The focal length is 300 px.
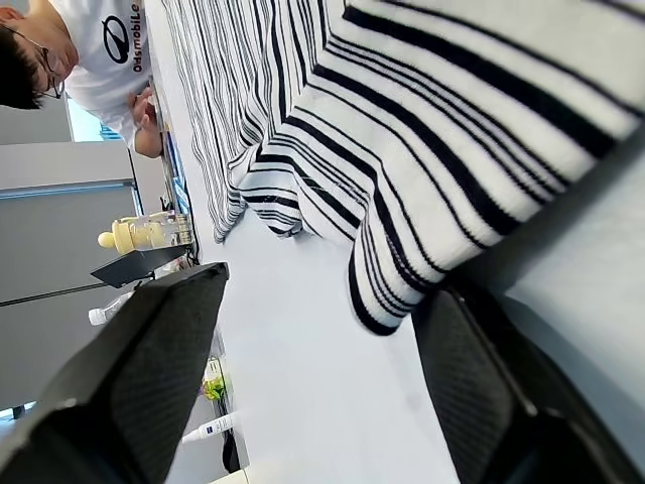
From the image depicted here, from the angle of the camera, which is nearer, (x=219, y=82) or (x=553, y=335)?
(x=553, y=335)

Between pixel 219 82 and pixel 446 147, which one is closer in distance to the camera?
pixel 446 147

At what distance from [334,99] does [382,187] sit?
3.9cm

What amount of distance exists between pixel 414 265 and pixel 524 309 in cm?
2.9

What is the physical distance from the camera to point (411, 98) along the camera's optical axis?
0.074 metres

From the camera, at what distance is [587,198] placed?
6.4 centimetres

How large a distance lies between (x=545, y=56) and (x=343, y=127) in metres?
0.053

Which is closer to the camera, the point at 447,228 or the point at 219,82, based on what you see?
the point at 447,228

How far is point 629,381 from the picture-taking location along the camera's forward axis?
0.063m

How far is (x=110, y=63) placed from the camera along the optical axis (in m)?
0.910

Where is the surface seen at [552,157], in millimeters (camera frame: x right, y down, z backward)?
(45, -20, -60)

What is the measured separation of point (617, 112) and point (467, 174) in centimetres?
2.6

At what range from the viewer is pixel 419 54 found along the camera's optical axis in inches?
2.80

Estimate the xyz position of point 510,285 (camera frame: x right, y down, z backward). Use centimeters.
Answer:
(4.5, 0.7, -7.4)

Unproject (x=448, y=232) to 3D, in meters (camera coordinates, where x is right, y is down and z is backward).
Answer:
(0.027, -0.006, -0.067)

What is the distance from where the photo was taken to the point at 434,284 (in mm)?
71

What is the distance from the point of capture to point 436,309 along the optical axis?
0.069m

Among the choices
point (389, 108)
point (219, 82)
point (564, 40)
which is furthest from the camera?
point (219, 82)

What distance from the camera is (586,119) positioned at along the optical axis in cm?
5.7

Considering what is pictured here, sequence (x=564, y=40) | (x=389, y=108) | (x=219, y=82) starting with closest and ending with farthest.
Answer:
(x=564, y=40)
(x=389, y=108)
(x=219, y=82)

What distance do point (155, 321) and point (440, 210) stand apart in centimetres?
6.5

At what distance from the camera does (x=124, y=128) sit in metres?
1.036

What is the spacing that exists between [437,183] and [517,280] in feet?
0.101
